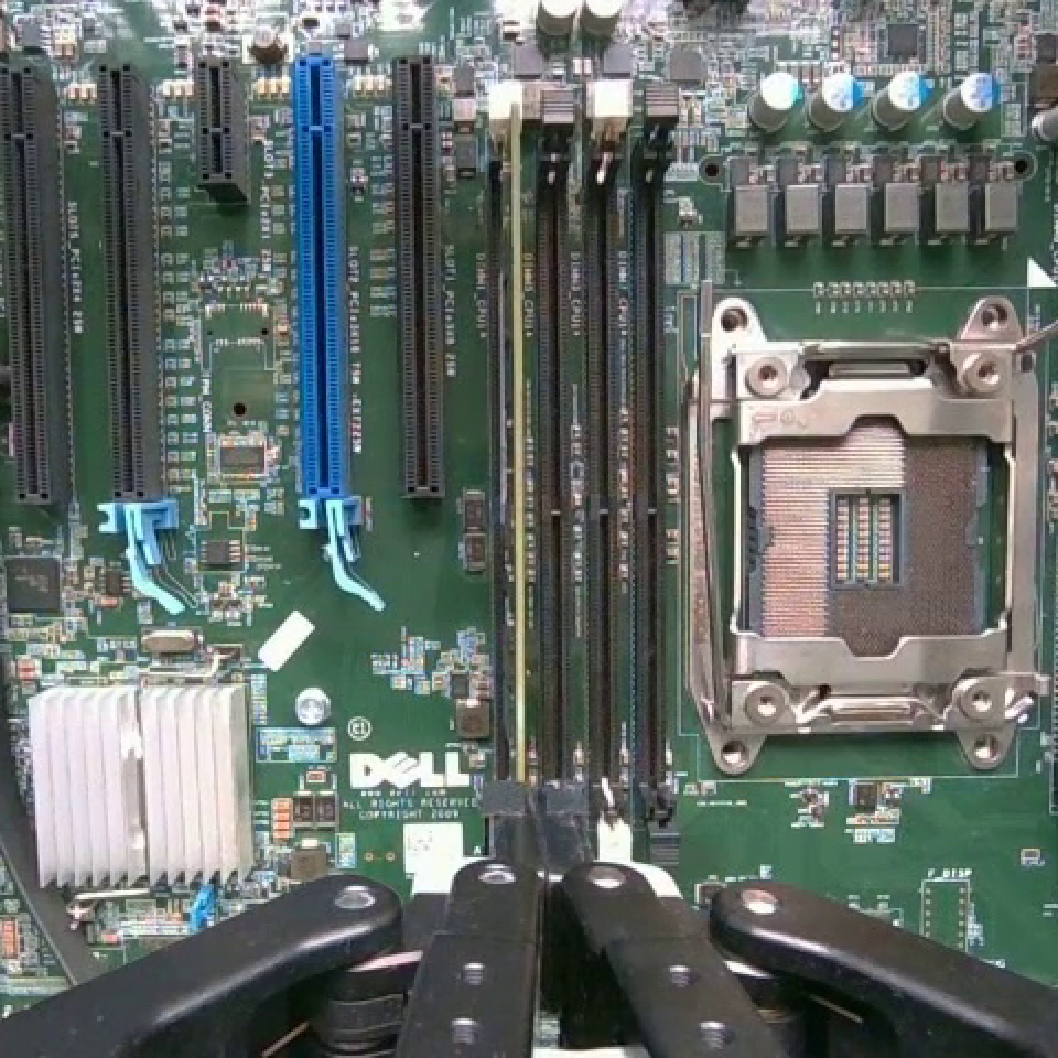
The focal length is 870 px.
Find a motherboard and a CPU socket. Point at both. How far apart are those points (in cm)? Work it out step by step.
Motherboard: at (523, 391), depth ≈ 18.6 cm
CPU socket: at (867, 472), depth ≈ 18.5 cm
Difference across the image ≈ 7.6 cm
Depth difference = 18.6 - 18.5 = 0.1 cm
Total distance = √(difference across the image² + depth difference²) = √(7.6² + 0.1²) = 7.6 cm
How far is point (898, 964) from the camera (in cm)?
8.9
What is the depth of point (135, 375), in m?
0.184
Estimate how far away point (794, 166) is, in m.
0.185
